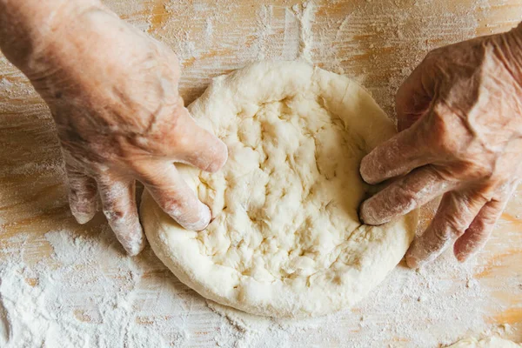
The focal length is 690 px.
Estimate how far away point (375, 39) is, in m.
0.556
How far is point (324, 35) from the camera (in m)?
0.556
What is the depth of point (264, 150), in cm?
52.7
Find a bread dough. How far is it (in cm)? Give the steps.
Pixel: (284, 195)
Opposite edges: (266, 315), (303, 64)
Span in pixels = sqrt((303 - 266)**2 + (315 - 64)**2) = 254 px
Actual span ~ 19.0 cm
Distance = focal length * actual span / span in pixels = 690 * 19.0 / 254 = 51.6 cm
